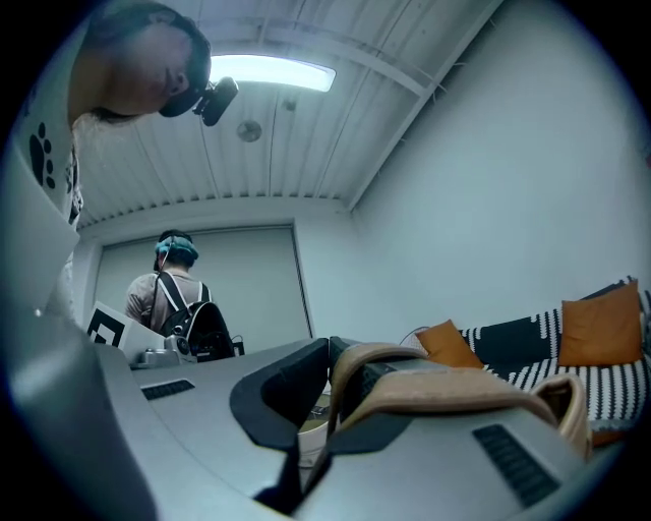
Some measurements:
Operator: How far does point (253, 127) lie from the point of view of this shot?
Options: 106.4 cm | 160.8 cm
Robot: 106.4 cm
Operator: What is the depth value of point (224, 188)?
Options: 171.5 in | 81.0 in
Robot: 81.0 in
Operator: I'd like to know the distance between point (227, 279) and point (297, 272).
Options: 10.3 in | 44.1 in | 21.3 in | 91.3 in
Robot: 44.1 in
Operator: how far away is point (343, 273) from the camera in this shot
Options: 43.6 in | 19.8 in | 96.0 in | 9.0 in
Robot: 96.0 in
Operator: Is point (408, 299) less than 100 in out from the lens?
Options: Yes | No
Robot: Yes
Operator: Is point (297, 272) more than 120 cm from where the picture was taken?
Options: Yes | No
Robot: Yes
